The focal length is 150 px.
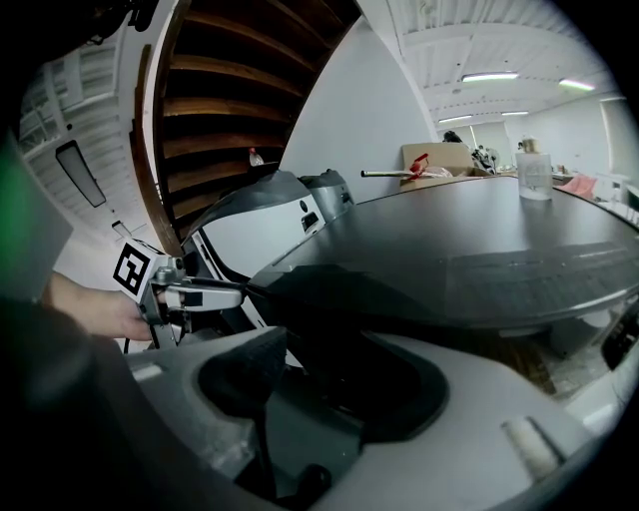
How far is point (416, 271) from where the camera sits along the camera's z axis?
0.105 metres

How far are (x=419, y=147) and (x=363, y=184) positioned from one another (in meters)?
0.608

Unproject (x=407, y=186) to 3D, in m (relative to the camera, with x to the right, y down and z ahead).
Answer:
(0.429, -0.334, 0.638)

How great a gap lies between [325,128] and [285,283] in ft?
5.421

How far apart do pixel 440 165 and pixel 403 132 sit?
0.435 m

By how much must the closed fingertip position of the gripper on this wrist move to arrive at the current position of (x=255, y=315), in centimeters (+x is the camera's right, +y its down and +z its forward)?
(-26.0, 20.1, 46.6)

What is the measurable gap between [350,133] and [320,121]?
32.9 centimetres

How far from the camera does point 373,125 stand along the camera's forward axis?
1.050 meters

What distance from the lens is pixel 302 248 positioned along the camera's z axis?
9.40 inches

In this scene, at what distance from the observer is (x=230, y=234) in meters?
0.444

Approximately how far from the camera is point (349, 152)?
1.265m

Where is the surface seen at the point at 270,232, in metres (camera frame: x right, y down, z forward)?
(-0.156, -0.071, 0.460)

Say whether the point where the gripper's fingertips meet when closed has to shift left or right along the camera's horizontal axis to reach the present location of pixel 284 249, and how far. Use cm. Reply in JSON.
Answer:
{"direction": "left", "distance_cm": 11.0}

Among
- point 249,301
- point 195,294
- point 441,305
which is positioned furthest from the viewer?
point 249,301

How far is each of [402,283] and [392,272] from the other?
0.044 ft

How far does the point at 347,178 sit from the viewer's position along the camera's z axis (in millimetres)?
1407

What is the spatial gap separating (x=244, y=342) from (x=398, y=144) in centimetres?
159.7

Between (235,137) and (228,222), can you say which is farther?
(235,137)

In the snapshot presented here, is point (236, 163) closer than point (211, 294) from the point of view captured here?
No

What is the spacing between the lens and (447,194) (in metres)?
0.226

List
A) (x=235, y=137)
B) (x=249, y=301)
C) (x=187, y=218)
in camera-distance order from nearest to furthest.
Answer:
(x=249, y=301) → (x=235, y=137) → (x=187, y=218)

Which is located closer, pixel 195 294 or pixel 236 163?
pixel 195 294

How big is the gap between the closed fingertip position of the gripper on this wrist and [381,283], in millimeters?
62

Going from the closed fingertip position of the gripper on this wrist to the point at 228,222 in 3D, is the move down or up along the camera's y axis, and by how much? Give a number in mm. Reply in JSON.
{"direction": "up", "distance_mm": 156}

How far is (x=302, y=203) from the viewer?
0.598 meters

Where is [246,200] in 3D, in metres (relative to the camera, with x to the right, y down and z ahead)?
(-0.229, -0.170, 0.428)

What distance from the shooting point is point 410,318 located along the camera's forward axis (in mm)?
77
